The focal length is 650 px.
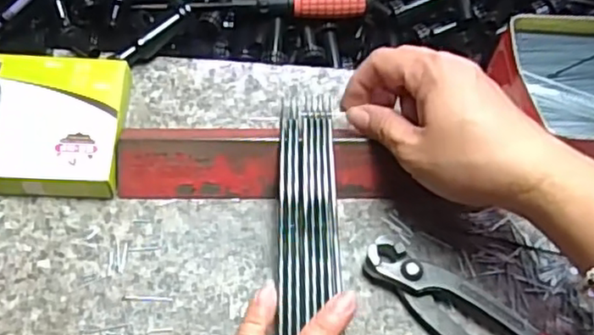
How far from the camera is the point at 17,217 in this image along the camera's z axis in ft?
1.21

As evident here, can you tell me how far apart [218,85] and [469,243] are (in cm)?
18.8

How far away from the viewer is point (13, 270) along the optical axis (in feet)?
1.15

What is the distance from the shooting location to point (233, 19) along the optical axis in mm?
473

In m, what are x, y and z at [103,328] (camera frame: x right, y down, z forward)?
(-0.103, 0.085, 0.341)

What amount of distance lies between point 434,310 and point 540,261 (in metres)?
0.08

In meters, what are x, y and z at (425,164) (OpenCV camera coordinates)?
(0.065, -0.002, 0.345)

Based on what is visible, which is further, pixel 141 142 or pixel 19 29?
pixel 19 29

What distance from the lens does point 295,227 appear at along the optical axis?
36.8cm

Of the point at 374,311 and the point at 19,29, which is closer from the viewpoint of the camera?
the point at 374,311

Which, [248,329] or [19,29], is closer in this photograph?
[248,329]

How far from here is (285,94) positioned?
0.44m

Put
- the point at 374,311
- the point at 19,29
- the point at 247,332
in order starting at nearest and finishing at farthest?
the point at 247,332
the point at 374,311
the point at 19,29

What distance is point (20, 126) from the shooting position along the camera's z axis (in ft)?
1.22

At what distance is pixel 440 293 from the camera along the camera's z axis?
367 mm

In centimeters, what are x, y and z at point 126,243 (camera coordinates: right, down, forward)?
(-9.8, 4.4, 36.8)

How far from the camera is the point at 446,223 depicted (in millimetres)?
400

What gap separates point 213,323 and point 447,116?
16.2 cm

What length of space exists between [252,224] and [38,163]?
0.423ft

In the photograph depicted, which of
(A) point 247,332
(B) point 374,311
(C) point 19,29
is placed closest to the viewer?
(A) point 247,332

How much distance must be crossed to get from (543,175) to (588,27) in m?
0.18

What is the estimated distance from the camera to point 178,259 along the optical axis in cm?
36.8

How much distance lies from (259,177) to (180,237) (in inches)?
2.32
